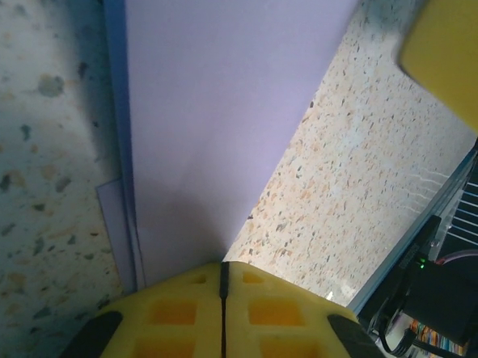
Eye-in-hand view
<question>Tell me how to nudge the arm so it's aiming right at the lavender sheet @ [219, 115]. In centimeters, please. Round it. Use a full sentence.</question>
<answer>To point right at the lavender sheet @ [219, 115], I need to shift 0cm to the left and 5cm up.</answer>
